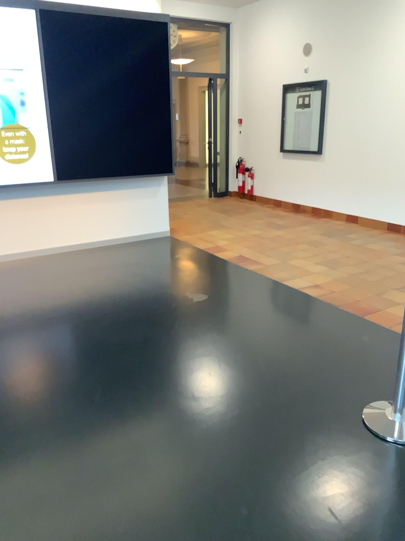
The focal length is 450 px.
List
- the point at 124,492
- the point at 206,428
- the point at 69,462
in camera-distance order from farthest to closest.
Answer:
the point at 206,428 → the point at 69,462 → the point at 124,492

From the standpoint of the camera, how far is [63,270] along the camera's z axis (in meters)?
4.77

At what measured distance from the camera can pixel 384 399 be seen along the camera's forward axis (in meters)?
2.60

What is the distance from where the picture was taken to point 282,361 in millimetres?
2990

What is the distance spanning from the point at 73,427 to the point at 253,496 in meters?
1.00

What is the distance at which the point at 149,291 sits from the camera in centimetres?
419

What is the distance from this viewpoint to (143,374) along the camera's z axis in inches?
112

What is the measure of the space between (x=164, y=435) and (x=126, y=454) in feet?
0.72

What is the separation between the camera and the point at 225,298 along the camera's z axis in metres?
4.05

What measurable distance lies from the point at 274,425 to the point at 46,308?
2327 mm

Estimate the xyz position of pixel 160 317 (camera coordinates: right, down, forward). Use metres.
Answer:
(-0.33, 0.42, 3.67)

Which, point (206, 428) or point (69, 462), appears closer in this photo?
point (69, 462)

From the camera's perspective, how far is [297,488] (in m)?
1.95

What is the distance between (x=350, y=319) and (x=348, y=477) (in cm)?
178

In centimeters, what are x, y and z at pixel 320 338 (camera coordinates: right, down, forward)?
(87, 54, 331)

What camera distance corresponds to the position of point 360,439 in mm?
2250

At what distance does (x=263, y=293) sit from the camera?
414 cm

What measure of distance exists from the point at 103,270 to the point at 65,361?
184cm

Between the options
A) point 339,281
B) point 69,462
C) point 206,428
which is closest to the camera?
point 69,462

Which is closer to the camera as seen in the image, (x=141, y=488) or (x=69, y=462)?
(x=141, y=488)

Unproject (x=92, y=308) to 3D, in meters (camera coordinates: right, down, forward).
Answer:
(-0.93, 0.37, 3.85)

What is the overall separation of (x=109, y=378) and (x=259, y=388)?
3.03ft
